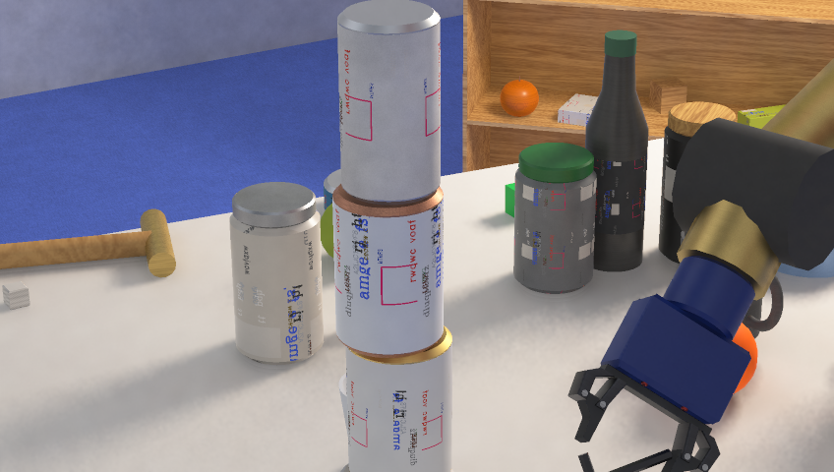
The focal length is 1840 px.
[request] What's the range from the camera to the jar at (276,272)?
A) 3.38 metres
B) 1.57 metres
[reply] B
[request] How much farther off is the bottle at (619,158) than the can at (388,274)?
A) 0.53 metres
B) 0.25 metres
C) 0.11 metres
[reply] A
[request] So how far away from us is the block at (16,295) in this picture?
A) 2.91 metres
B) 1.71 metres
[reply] B
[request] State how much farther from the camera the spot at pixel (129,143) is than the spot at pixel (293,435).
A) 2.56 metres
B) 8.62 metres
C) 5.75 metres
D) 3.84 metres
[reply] A
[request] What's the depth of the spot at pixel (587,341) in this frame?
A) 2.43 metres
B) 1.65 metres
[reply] B
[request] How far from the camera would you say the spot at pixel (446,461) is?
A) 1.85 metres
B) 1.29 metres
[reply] B
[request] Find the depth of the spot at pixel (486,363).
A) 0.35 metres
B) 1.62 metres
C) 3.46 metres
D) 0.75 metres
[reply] B
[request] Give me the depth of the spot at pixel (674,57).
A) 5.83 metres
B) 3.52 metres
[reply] B
